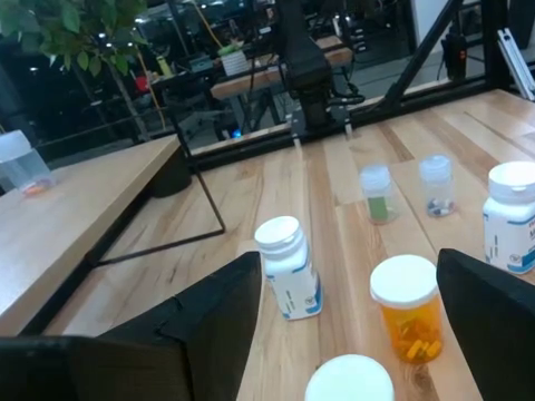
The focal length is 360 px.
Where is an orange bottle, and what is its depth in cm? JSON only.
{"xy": [402, 282], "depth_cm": 23.1}
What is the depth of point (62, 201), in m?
0.323
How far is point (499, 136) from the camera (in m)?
0.524
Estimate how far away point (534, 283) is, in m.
0.285
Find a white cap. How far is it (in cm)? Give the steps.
Pixel: (350, 379)
Endpoints: (312, 377), (389, 377)
Size in the image = 389 - 312 = 77 px
True size: about 4.0 cm
Depth = focal length * true size / size in the image = 360 * 4.0 / 77 = 18.7 cm
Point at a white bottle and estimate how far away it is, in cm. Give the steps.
Pixel: (293, 277)
Endpoints: (273, 219), (305, 317)
Size in the image = sqrt((305 - 273)^2 + (317 - 219)^2) = 103 px
True size: about 9.2 cm
Depth = focal length * true size / size in the image = 360 * 9.2 / 103 = 32.2 cm
